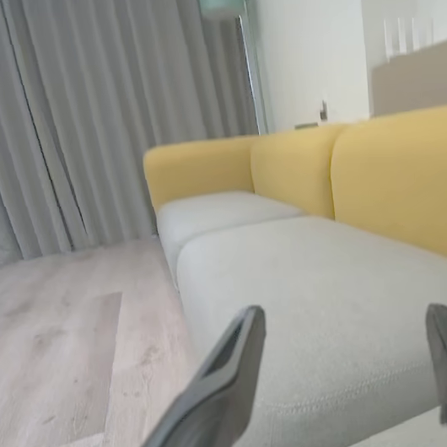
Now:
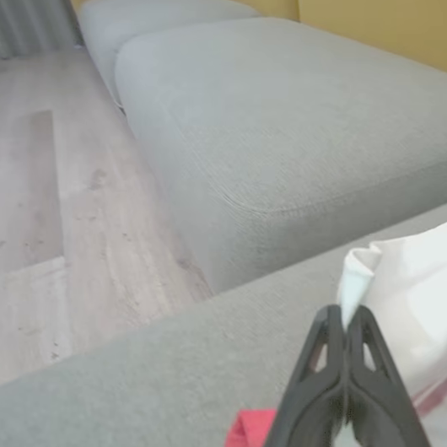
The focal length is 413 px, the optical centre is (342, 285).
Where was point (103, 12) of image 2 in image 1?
[176, 214]
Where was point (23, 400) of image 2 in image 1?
out of view
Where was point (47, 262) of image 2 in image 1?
[88, 438]
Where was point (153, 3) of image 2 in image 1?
[216, 207]
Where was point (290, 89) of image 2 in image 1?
[315, 286]
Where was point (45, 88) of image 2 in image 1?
[120, 272]
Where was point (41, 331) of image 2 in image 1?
out of view
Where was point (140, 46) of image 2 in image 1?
[198, 246]
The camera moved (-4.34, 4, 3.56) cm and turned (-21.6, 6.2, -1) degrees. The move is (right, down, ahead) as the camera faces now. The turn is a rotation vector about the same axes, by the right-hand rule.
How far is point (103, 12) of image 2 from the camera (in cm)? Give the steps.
Same point in image 1: (176, 214)
Lens distortion: too large to triangulate
Estimated depth ≈ 154.2 cm
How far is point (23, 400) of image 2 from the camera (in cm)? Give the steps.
Same point in image 1: out of view, so can't triangulate
Estimated depth ≈ 25.0 cm
